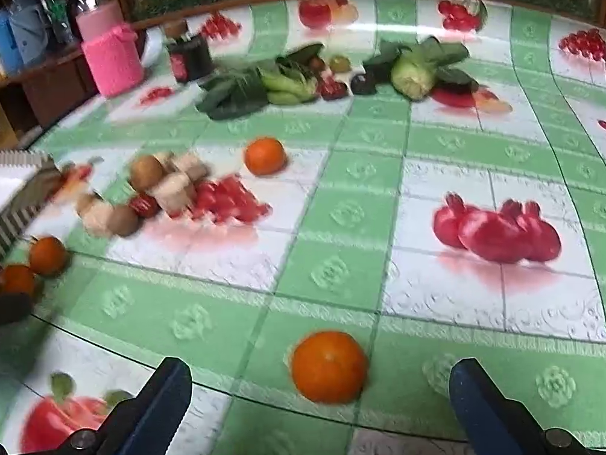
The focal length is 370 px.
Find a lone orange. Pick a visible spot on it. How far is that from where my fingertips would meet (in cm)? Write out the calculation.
Where the fingertips would meet: at (322, 363), depth ≈ 12.9 cm
Lone orange: at (328, 367), depth ≈ 14.6 cm
Ahead = object depth - fingertip depth = 14.6 - 12.9 = 1.7 cm
Right of the fingertips ≈ 0.3 cm
Down from the fingertips ≈ 0.6 cm
Total distance = √(ahead² + right² + down²) = √(1.7² + 0.3² + 0.6²) = 1.8 cm
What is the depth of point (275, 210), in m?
0.247
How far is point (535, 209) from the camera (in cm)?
22.9
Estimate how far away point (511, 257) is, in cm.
20.4
